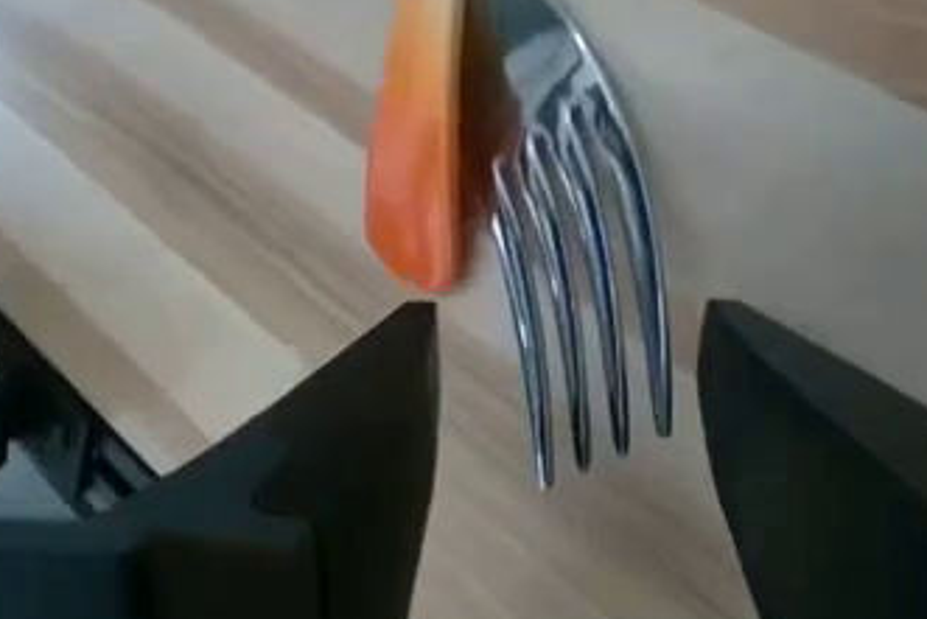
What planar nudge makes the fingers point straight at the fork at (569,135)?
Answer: 0.2 cm to the right / 1.9 cm up
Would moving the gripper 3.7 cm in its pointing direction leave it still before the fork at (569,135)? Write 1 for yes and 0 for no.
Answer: 0
